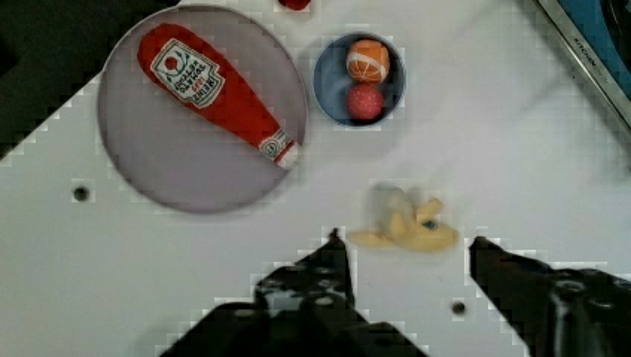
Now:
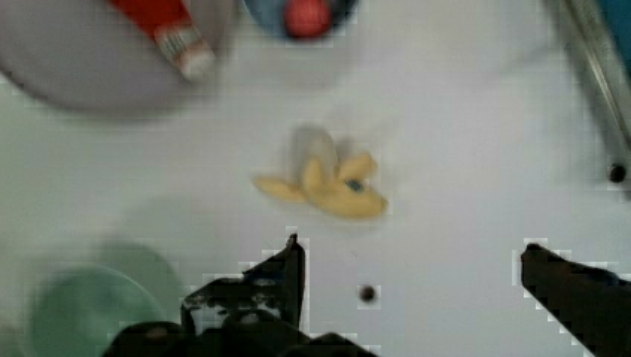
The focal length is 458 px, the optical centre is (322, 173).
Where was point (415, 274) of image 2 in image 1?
[324, 180]
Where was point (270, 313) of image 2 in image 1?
on the gripper
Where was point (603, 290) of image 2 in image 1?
on the gripper
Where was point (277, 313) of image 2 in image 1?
on the gripper
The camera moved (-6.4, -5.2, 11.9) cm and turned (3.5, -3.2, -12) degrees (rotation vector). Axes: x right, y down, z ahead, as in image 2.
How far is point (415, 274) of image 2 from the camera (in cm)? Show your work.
Match in image 1: (324, 180)
Lens distortion: small
Corrected for the turn = (324, 180) rotated by (-3.5, 3.2, 12) degrees = (345, 211)
Disparity in x = 345 - 415 = -70 px
Pixels from centre = 345 - 322 = 23 px
Depth = (focal length × move right - pixels from centre × move ahead) / disparity = (458 × (-6.4) - 23 × 11.9) / (-70) = (-2931.2 - 273.7) / (-70) = -3204.9 / (-70) = 45.8 cm
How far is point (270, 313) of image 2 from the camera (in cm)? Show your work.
Match in image 1: it moves with the camera, so can't triangulate
Estimated depth ≈ 10.5 cm
